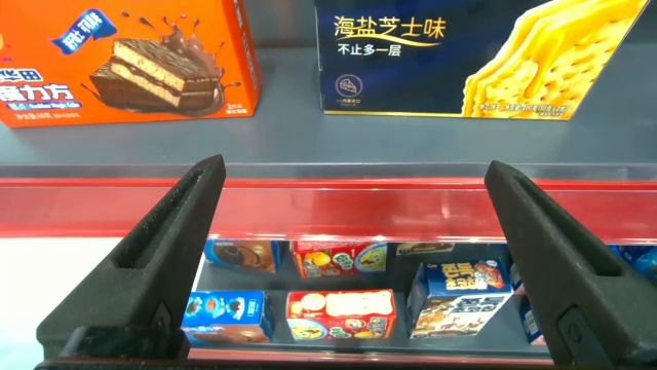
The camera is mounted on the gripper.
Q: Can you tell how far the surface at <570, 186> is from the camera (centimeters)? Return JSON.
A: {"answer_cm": 19.0}
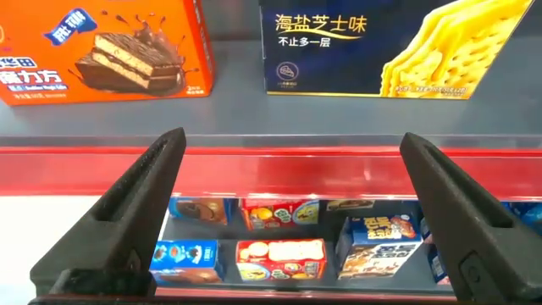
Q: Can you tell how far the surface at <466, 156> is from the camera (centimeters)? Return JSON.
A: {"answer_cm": 18.9}
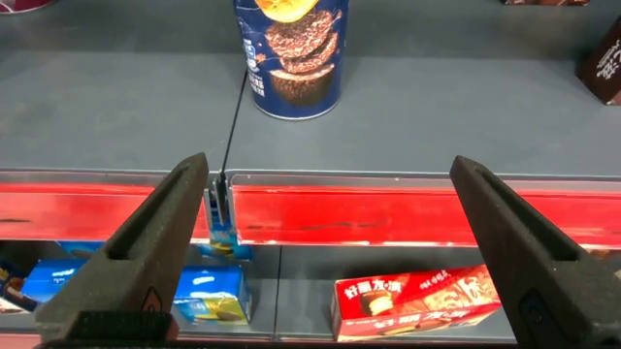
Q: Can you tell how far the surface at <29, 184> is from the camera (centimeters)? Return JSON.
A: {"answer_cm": 20.0}
